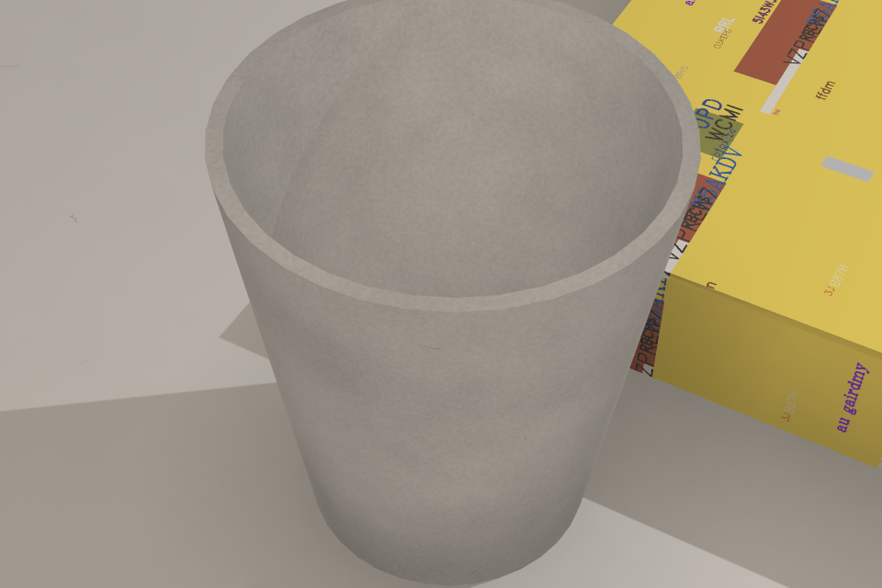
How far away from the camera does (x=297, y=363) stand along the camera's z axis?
260 mm

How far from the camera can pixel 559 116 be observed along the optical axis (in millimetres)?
292

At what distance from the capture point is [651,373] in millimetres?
344

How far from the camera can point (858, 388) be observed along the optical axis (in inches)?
12.37

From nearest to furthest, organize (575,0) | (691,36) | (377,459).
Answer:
(377,459)
(691,36)
(575,0)

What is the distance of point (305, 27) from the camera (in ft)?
0.908

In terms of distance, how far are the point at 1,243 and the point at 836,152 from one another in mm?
202

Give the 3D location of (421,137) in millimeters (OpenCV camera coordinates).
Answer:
(-4, -31, 303)

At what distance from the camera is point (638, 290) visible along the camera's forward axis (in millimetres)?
247

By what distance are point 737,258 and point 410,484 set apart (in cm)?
9.5

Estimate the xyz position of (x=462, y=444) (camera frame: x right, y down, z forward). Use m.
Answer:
(0.004, 0.026, 0.261)

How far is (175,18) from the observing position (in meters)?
0.437

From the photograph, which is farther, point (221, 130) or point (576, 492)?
point (576, 492)

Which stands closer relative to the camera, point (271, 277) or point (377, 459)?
point (271, 277)

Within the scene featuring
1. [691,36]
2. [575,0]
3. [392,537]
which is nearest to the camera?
[392,537]

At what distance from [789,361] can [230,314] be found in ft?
0.425

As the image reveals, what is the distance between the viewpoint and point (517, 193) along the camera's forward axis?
1.012 ft

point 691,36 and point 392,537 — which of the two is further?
point 691,36

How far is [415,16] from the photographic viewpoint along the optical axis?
286mm

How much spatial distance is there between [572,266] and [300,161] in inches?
2.38

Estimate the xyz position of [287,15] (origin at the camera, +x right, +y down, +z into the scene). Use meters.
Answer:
(-0.045, -0.081, 0.438)

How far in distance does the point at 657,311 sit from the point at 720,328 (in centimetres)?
1.5

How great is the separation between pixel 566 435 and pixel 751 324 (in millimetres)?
66
